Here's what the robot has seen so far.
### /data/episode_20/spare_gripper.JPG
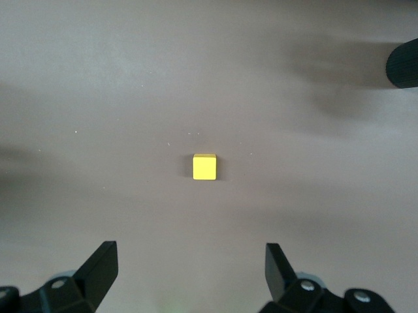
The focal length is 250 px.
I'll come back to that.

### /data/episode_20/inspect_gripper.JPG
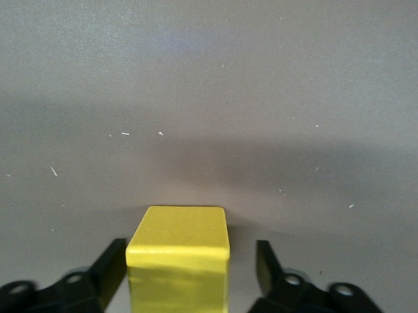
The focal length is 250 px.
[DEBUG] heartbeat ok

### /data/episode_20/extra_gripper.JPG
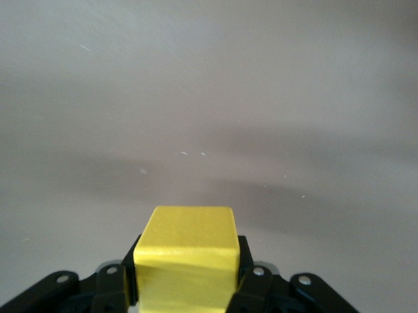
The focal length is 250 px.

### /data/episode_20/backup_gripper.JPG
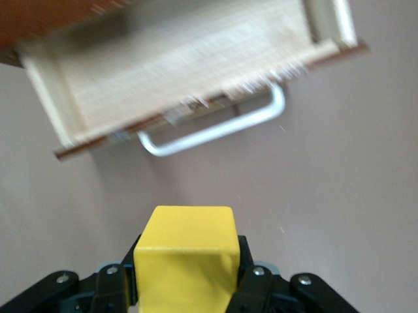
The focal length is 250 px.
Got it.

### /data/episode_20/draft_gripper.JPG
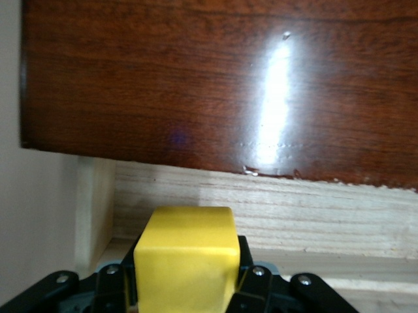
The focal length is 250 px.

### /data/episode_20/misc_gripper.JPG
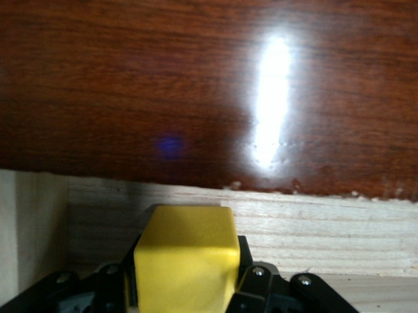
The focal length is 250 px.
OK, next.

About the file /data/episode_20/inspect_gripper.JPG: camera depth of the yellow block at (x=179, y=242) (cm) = 12.7
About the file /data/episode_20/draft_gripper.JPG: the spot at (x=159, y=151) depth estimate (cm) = 12.0
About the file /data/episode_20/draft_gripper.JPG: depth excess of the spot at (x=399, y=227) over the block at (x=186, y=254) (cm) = 11.8
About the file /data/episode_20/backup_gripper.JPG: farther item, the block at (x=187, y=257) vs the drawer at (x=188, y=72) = drawer
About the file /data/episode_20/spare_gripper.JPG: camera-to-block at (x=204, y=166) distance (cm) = 54.7
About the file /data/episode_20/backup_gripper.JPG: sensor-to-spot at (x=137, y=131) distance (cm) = 26.3
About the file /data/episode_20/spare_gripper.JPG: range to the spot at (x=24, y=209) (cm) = 62.9
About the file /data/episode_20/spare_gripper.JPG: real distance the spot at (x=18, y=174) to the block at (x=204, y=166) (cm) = 46.2
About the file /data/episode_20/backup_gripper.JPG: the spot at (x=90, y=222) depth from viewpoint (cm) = 46.5
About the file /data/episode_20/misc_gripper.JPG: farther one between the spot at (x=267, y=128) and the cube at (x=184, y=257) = cube at (x=184, y=257)
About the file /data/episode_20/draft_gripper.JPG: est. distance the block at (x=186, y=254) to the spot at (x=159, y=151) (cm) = 5.0
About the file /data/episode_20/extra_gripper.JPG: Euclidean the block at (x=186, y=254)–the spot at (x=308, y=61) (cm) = 23.3
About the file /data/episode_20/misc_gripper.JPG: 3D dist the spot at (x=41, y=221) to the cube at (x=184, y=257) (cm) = 8.3
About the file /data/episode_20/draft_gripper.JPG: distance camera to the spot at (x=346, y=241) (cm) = 23.1
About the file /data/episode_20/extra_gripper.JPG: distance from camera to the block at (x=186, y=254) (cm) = 11.6
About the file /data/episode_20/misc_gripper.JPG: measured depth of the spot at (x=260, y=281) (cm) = 10.8
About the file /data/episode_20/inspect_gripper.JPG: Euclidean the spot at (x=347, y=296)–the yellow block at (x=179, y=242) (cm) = 7.5
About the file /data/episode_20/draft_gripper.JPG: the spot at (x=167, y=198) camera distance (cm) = 21.0
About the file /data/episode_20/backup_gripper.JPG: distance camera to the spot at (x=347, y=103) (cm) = 43.5
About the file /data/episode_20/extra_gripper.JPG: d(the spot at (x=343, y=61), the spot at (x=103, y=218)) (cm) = 33.4
